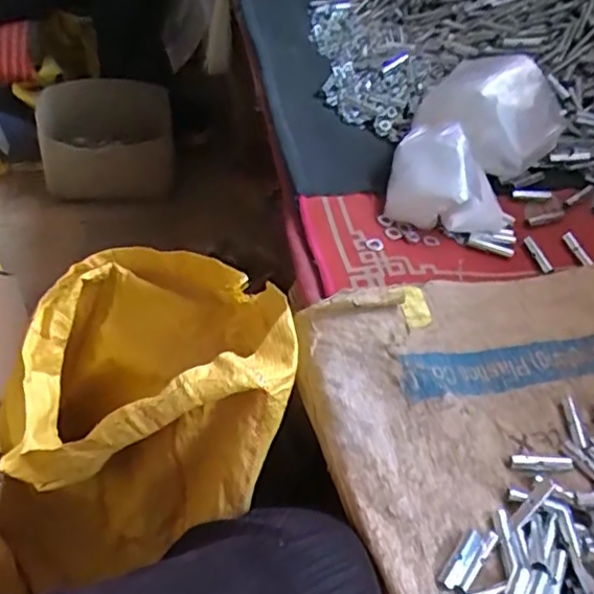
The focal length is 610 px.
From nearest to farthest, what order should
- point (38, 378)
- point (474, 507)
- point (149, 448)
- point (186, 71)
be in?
point (474, 507), point (149, 448), point (38, 378), point (186, 71)

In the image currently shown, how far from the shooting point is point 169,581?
0.37 m

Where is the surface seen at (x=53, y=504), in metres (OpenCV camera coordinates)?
(-0.264, 0.225, 0.666)

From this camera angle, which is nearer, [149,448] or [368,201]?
[149,448]

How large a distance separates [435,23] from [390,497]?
24.26 inches

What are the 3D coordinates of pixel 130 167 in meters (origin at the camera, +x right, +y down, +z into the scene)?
(-0.325, -0.252, 1.197)

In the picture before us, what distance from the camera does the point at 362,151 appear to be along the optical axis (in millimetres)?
642

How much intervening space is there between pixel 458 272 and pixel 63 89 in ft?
2.77

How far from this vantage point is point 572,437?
0.46 m

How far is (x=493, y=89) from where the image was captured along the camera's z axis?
23.59 inches

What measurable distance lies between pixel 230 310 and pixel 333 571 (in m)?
0.25

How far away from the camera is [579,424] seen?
470 mm

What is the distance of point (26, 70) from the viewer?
1.15 metres

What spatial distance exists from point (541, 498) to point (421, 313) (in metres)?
0.17

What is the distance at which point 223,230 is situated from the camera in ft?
4.46

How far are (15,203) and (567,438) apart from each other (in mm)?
1079

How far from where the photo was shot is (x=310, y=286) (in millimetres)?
530

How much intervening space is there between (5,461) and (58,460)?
0.06 metres

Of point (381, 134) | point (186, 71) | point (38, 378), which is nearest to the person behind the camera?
point (38, 378)

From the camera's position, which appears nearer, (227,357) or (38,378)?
(227,357)

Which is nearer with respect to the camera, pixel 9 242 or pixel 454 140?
pixel 454 140

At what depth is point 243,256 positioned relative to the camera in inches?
55.03

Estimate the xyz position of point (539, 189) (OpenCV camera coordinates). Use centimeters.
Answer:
(24.9, -11.0, 63.1)
